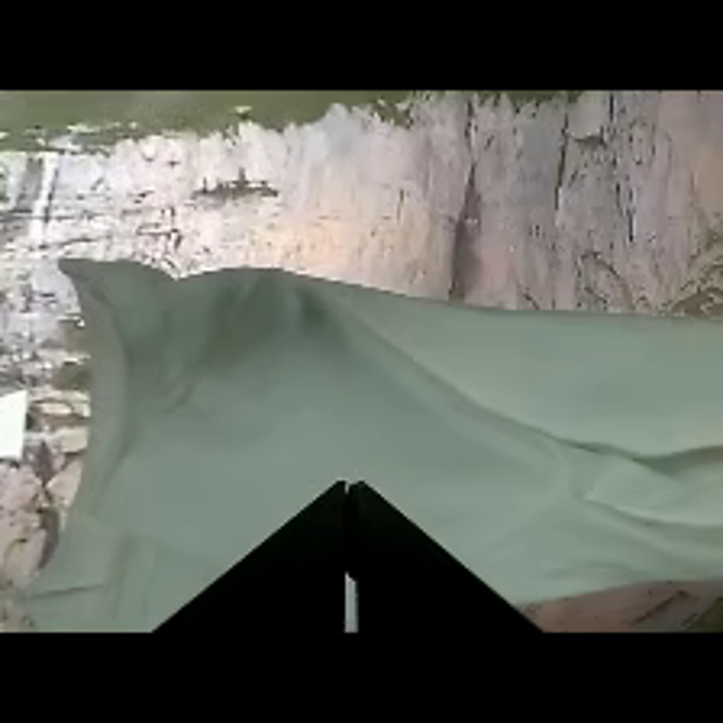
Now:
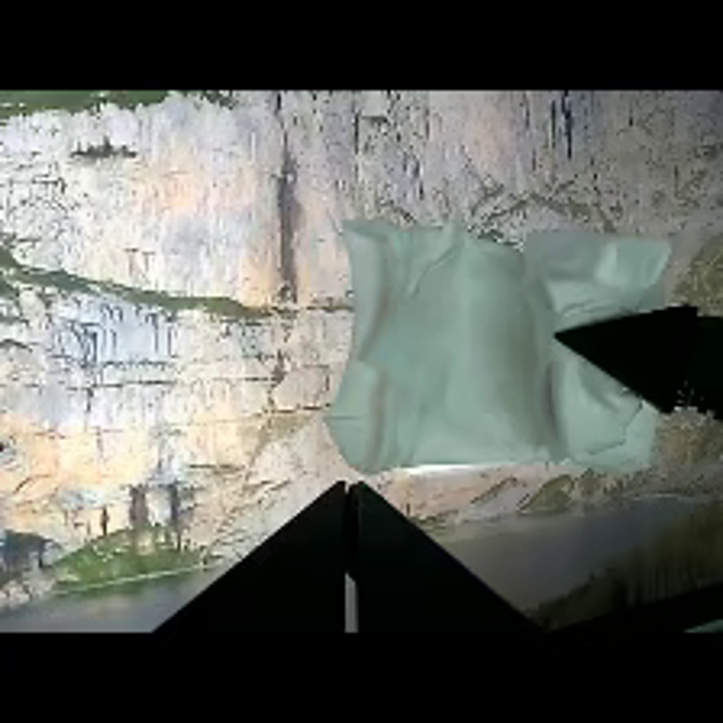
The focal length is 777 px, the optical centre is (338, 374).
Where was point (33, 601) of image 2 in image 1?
out of view
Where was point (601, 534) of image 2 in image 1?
out of view
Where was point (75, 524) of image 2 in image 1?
out of view
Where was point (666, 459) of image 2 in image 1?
out of view
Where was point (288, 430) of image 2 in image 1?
out of view
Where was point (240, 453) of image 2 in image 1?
out of view
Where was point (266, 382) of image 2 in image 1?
out of view
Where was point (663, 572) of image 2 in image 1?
out of view
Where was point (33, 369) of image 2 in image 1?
out of view
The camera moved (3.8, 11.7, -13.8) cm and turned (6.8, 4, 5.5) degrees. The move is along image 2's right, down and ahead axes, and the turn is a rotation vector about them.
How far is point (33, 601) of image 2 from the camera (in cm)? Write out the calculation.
In image 1: out of view, so can't triangulate
Depth by eye ≈ 27.9 cm
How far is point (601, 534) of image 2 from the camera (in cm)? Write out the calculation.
In image 1: out of view, so can't triangulate
Depth by eye ≈ 44.2 cm
